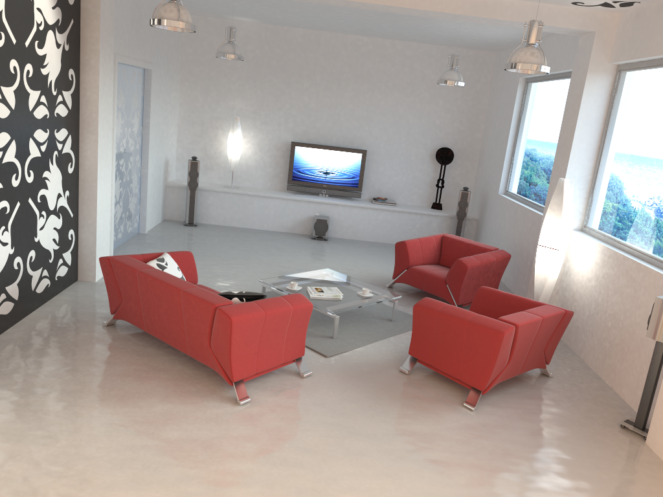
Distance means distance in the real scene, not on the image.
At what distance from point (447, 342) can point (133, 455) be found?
8.58 ft

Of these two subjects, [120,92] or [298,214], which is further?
[298,214]

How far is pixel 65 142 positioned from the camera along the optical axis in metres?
5.84

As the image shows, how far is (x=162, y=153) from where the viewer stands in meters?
9.49

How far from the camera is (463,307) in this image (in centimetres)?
684

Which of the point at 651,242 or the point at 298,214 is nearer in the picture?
the point at 651,242

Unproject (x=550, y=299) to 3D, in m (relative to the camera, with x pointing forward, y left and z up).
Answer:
(6.67, -2.54, -0.60)

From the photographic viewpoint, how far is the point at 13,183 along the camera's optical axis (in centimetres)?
492

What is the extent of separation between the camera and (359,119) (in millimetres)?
10355

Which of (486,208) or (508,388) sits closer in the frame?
(508,388)

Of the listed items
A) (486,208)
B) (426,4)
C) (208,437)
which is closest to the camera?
(208,437)

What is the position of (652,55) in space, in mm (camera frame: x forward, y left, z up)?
(5246, -2931, 1760)

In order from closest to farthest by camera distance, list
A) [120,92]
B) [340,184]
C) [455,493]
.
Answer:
[455,493], [120,92], [340,184]

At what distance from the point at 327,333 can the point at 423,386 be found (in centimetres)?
126

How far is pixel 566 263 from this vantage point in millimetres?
6519

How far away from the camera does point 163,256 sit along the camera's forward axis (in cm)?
531

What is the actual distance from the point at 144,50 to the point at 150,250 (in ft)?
9.18

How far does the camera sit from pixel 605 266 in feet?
18.6

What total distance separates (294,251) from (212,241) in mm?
1282

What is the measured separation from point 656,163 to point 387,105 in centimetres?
573

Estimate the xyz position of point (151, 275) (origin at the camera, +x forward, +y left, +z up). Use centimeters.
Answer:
(467, 146, -22)

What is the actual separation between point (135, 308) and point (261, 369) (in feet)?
4.25

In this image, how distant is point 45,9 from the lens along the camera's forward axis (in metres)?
5.14
